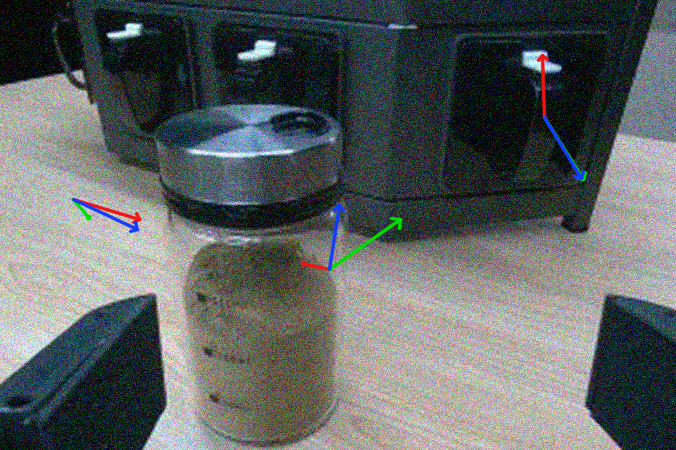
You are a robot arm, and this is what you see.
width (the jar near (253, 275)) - 53 mm.
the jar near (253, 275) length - 119 mm.
